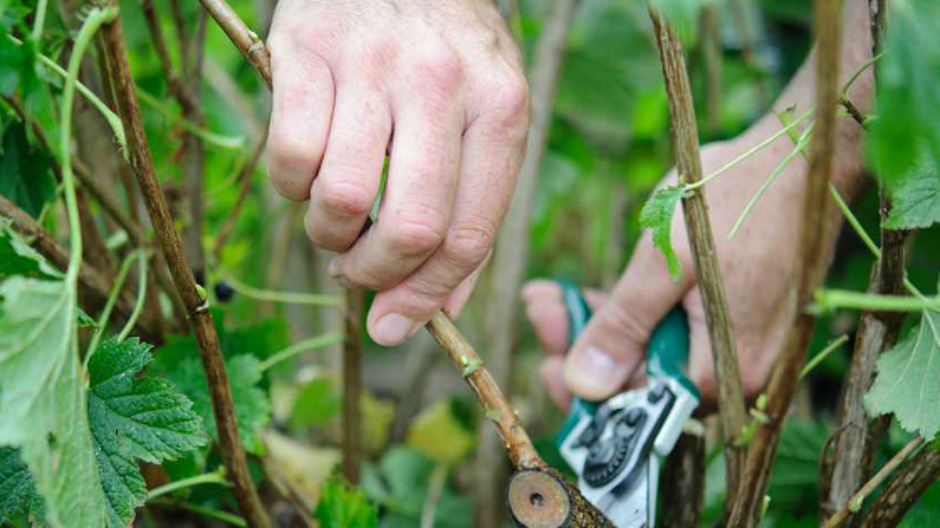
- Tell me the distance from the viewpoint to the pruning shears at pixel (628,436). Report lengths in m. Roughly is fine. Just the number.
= 0.59
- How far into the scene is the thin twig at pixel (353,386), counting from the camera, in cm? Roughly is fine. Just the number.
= 75
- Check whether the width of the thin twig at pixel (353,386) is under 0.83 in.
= Yes.
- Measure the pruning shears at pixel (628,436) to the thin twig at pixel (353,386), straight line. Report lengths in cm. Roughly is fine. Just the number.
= 20
